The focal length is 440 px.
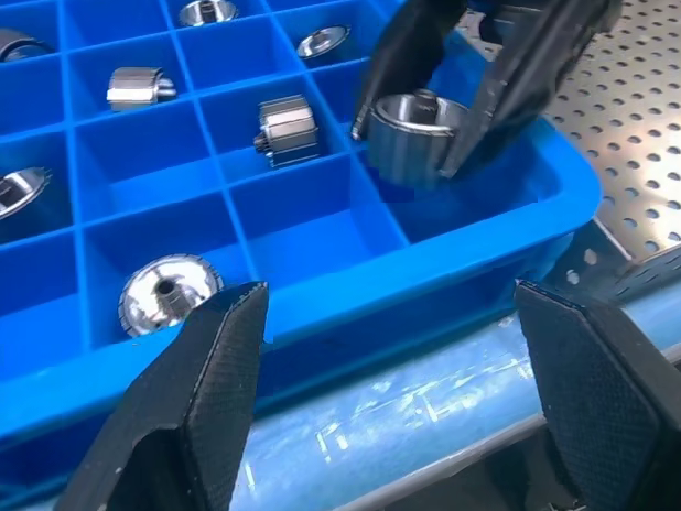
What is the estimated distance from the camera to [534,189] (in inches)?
6.18

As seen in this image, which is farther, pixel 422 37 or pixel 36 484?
pixel 422 37

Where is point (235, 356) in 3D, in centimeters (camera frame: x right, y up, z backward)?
(-1.9, -1.8, -7.9)

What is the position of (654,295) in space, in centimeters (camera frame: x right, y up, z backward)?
(13.6, -1.7, -18.4)

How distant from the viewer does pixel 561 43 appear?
12.9cm

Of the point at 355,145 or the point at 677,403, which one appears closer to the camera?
the point at 677,403

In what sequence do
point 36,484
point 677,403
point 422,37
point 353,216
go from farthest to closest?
point 353,216 > point 422,37 > point 36,484 > point 677,403

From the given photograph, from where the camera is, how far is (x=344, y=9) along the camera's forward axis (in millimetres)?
237

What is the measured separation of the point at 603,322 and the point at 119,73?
0.226m

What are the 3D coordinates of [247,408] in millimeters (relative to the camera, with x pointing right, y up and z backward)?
(-18, -30, -85)

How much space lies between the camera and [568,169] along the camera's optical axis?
14.7 centimetres

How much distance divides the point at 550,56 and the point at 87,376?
0.510 ft

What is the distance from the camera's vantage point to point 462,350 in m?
0.168

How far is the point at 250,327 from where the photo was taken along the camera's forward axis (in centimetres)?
8.9

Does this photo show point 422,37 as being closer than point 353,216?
Yes

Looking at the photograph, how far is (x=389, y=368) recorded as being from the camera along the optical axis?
164 mm

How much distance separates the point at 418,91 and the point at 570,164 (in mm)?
59

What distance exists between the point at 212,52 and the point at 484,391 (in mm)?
211

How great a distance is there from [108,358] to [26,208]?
9.9 cm

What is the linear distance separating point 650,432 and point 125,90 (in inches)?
9.08

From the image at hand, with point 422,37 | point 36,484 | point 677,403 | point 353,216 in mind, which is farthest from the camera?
point 353,216

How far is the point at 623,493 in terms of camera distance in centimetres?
6.4

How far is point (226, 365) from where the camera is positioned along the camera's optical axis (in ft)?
0.243
